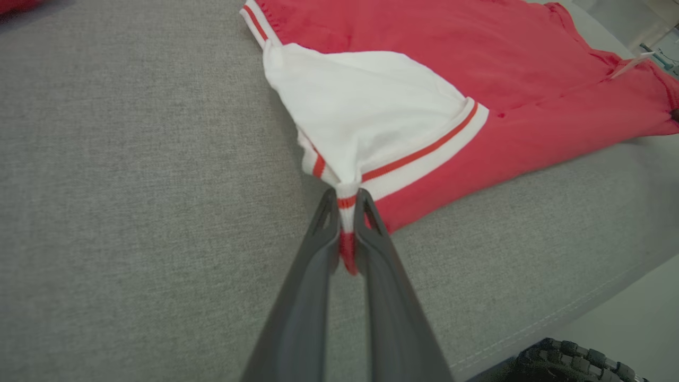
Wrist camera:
Does the surface at (377, 278) appear deeper in the image than the surface at (420, 62)?
Answer:
no
Is the surface at (494, 23) nearer the camera than the surface at (441, 104) is?
Answer:
no
Check: the surface at (250, 232) nearer than 8 cm to camera?
Answer:
no
